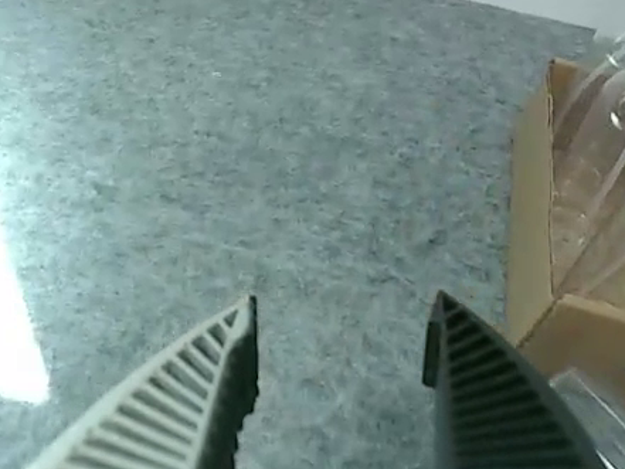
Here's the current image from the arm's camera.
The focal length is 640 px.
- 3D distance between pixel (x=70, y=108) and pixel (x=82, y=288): 0.12 metres.
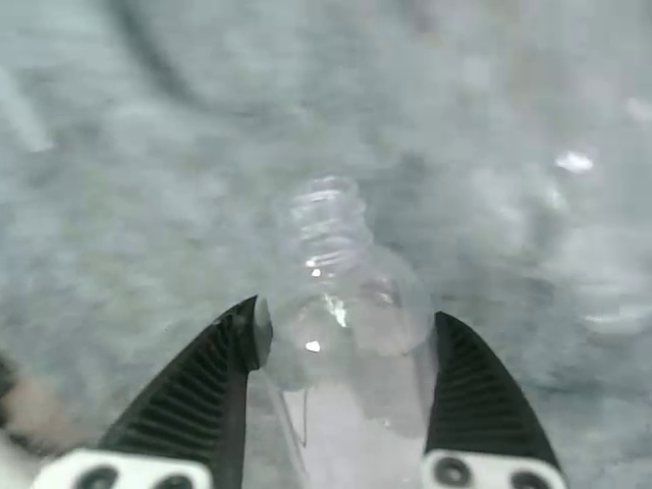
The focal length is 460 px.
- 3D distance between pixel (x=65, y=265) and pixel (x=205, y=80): 0.07 metres.
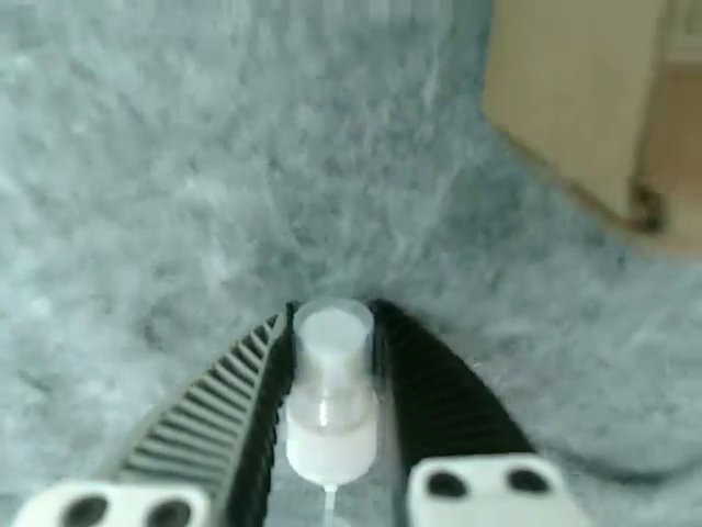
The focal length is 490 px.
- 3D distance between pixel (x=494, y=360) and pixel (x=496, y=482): 0.07 metres.
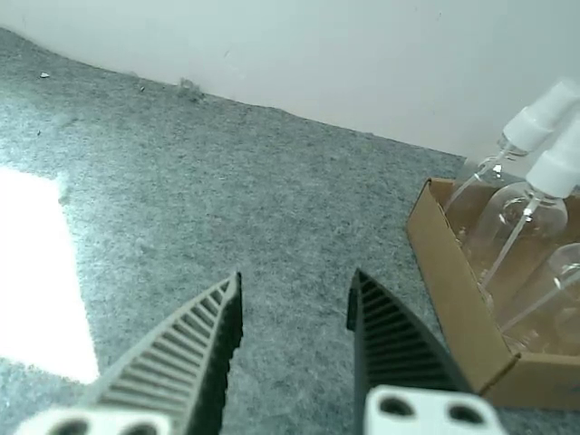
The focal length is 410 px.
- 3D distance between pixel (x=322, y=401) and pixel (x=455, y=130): 0.35 metres.
